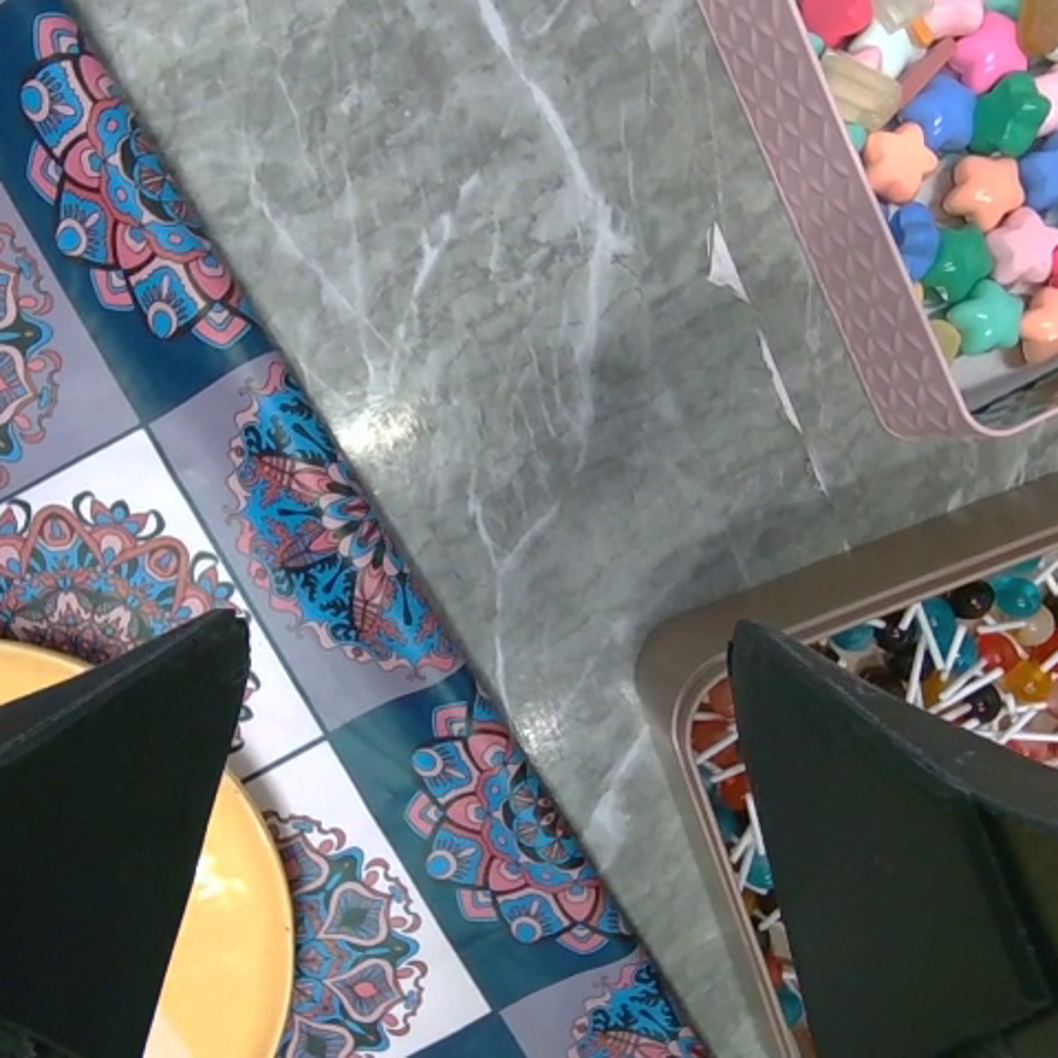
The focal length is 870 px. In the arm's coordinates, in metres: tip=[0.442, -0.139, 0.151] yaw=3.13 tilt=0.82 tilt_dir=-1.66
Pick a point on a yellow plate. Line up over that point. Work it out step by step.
Yellow plate: at (223, 1003)
Spot straight below the gripper: (475, 561)
Offset right in the picture ≈ -0.083 m
Offset up in the picture ≈ -0.149 m
Picture right, in the arm's axes = (cos(yaw), sin(yaw)) = (cos(3.13), sin(3.13)) = (-1.000, 0.012)
Picture up, in the arm's axes = (-sin(yaw), cos(yaw)) = (-0.012, -1.000)
Move = offset right · picture right + offset up · picture up = -0.083 · (-1.000, 0.012) + (-0.149) · (-0.012, -1.000) = (0.085, 0.148) m
Goal = tip + move = (0.442, -0.139) + (0.085, 0.148) = (0.527, 0.009) m
Distance to move = √(0.085² + 0.148²) = 0.171 m
Lined up before moving (within 0.02 m)? 0.171 ≥ 0.02, so no
